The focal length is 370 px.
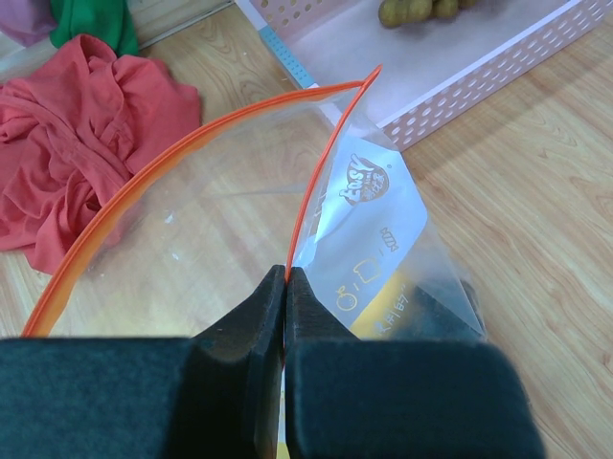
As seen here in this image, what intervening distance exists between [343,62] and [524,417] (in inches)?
16.18

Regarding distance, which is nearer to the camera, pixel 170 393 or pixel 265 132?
pixel 170 393

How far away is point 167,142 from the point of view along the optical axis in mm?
382

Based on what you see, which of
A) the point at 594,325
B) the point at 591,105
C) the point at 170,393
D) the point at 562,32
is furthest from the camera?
the point at 591,105

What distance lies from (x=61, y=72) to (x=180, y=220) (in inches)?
8.46

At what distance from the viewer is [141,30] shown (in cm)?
43.9

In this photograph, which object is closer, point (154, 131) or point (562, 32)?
point (562, 32)

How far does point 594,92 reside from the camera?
0.335 m

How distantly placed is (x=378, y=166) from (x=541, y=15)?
0.346 meters

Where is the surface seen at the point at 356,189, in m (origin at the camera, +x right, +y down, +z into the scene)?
(0.022, -0.016, 0.156)

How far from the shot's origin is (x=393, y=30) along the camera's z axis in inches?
15.53

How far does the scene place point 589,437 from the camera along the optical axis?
258 mm

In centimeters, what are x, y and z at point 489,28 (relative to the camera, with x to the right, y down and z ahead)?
(18.9, -20.2, 37.3)

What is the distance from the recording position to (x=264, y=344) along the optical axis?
74 millimetres

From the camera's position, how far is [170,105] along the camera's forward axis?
1.244 feet

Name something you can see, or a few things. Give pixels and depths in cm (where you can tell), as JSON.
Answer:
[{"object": "orange zip strip", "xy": [320, 169]}, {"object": "red cloth", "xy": [86, 143], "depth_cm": 36.9}, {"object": "clear bag", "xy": [383, 219]}]

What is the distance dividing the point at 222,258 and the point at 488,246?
233 millimetres

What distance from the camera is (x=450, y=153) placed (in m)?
0.342
